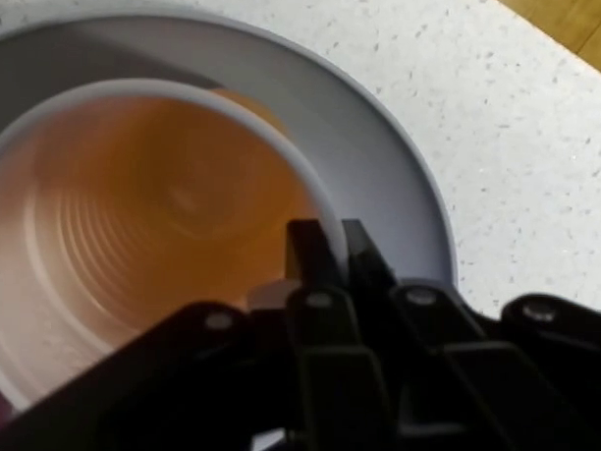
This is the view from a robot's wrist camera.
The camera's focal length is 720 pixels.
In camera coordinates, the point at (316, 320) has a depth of 120 mm.
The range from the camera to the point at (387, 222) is 309 mm.
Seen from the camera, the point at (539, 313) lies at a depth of 130 mm.
